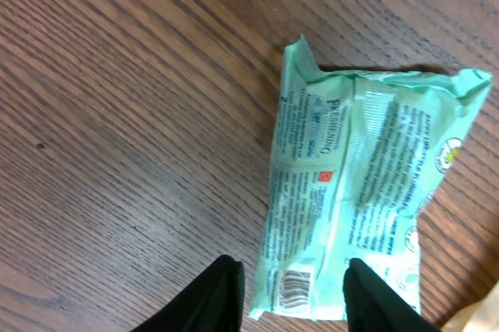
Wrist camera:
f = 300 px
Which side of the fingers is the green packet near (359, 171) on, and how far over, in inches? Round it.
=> Right: 1 in.
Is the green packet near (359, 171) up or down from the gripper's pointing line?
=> Up.
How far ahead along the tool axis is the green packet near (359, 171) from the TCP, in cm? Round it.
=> 2 cm.
